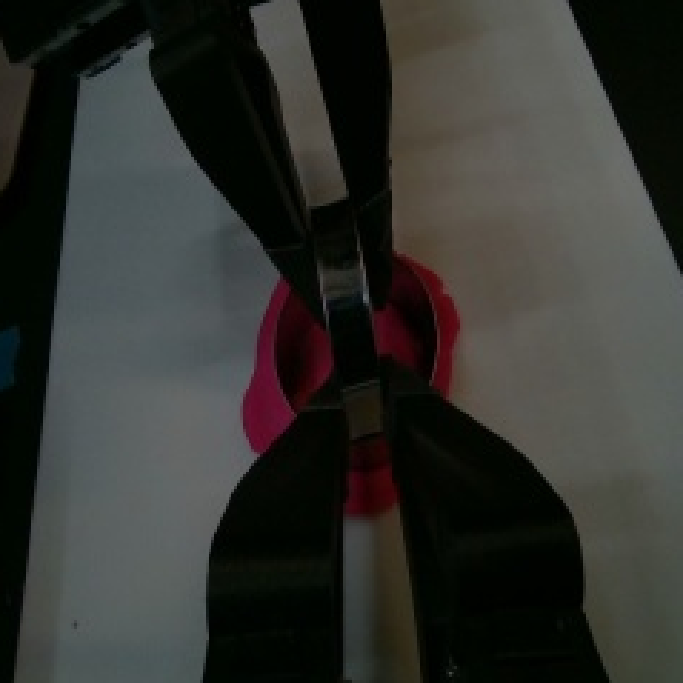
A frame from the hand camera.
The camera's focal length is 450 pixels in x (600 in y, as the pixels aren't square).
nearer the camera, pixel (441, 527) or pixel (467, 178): pixel (441, 527)
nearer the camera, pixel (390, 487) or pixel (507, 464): pixel (507, 464)
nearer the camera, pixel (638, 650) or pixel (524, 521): pixel (524, 521)
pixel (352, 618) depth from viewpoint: 13.6cm
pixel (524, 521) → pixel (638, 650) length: 8.6cm
